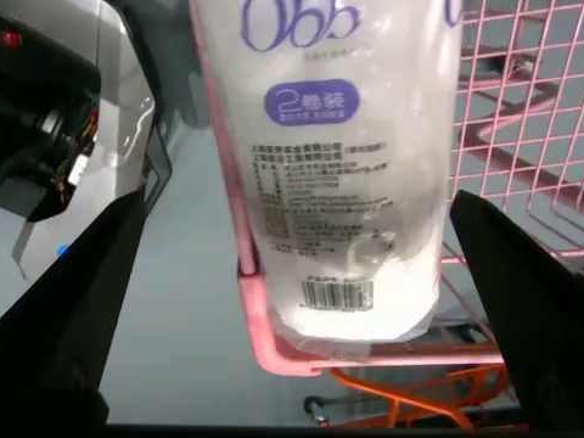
the white paper pack @ (340, 183) observed depth:
12.6 cm
the point at (208, 404) depth from viewpoint:
151.0 cm
depth reading for the point at (21, 252):
70.7 cm
camera-to-point at (316, 140) distance:
11.8 cm
